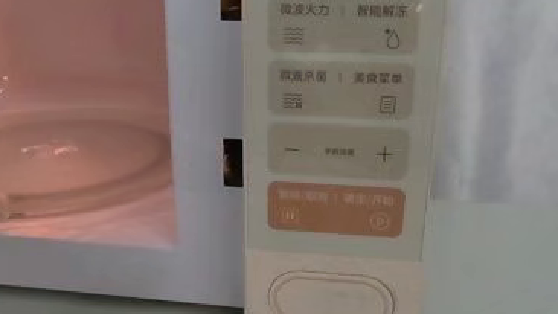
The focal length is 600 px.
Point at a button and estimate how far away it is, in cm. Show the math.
Position in the image: (304, 296)
Edge pixels: (269, 295), (394, 306)
Span in pixels = √((394 - 269)² + (306 - 295)²) = 125 px
Actual span ≈ 5.7 cm
Distance = focal length · actual span / span in pixels = 600 · 5.7 / 125 = 27.4 cm
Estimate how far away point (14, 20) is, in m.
0.575
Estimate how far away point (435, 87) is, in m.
0.238
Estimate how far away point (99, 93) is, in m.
0.591
